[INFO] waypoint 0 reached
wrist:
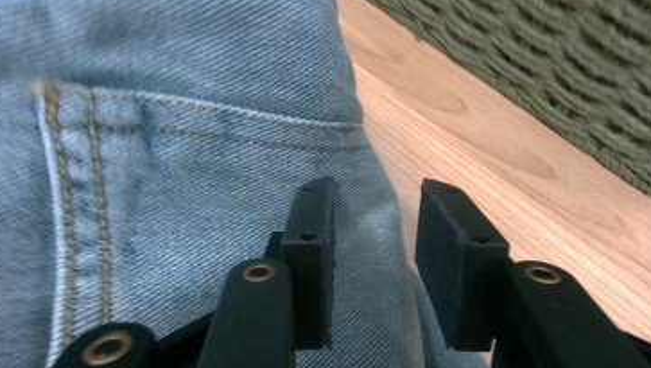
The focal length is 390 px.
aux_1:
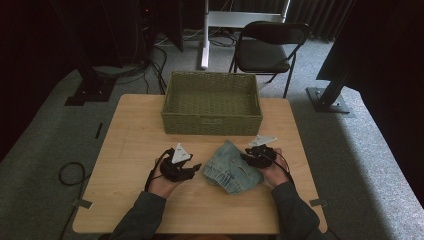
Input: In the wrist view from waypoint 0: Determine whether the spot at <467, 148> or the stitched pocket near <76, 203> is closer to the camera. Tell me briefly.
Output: The stitched pocket near <76, 203>, it seems.
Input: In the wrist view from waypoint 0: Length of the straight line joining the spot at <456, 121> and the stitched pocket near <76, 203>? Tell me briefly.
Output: Close to 15.3 centimetres.
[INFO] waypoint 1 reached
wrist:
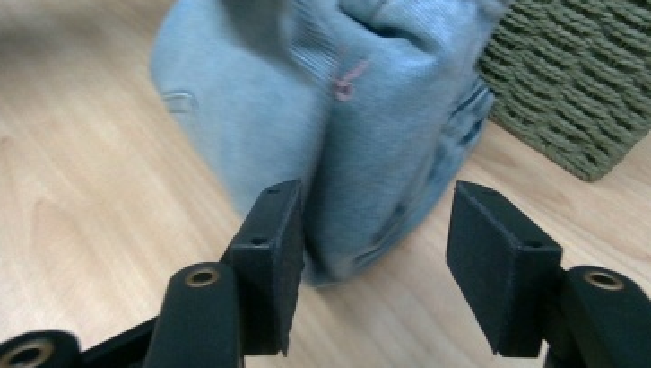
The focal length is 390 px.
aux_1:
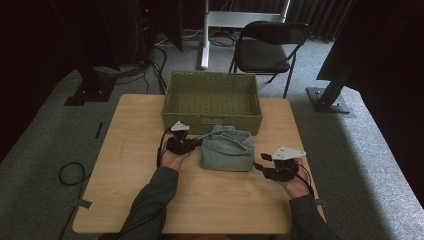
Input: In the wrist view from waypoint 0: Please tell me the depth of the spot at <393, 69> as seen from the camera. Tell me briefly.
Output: Somewhere near 19.5 centimetres.
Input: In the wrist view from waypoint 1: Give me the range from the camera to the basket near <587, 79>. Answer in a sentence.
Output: The depth is 20.0 centimetres.
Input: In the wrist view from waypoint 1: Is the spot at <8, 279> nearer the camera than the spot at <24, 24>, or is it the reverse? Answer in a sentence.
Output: That's the spot at <8, 279>.
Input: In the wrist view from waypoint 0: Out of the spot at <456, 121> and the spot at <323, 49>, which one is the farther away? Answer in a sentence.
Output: The spot at <456, 121>, it's more distant.
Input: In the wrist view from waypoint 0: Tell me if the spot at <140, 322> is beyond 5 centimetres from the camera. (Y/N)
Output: Y.
